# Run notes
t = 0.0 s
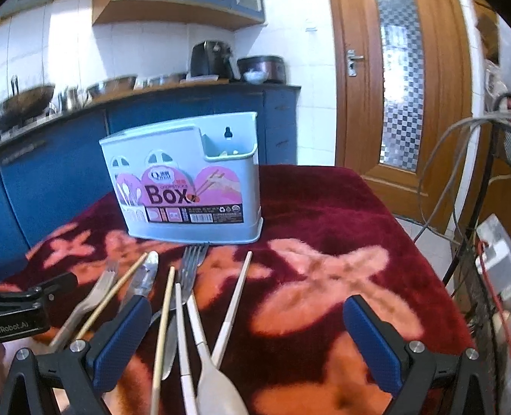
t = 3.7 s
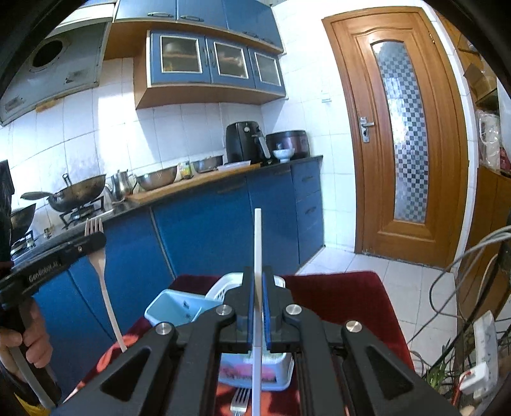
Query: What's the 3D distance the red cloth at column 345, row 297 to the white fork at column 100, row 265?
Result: Roughly 44 cm.
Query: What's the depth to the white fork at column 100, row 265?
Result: Roughly 16 cm.
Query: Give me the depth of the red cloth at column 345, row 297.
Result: Roughly 37 cm.
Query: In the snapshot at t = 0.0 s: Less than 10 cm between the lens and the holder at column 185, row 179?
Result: No.
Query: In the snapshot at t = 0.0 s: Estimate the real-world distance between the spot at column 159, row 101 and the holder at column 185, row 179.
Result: Roughly 67 cm.
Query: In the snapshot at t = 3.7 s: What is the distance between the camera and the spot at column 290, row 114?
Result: Roughly 144 cm.
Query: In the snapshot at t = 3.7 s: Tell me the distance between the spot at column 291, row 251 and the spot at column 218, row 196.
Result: Roughly 69 cm.
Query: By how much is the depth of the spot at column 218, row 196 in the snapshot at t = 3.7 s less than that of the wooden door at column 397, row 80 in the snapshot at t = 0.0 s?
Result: 22 cm.
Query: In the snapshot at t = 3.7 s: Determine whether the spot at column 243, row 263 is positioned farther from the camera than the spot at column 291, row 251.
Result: No.
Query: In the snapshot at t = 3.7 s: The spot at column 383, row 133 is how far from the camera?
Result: Roughly 101 cm.
